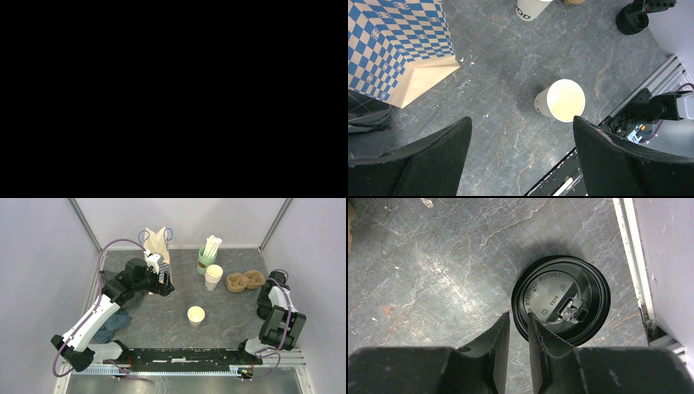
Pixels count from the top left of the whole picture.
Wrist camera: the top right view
Question: Forward gap along the gripper's axis between gripper tips and the blue-checked bag at (397, 45)? Round it.
Answer: 13 cm

Question: sideways move needed to align with the blue-checked bag at (397, 45)? Round it.
Answer: left 17 cm

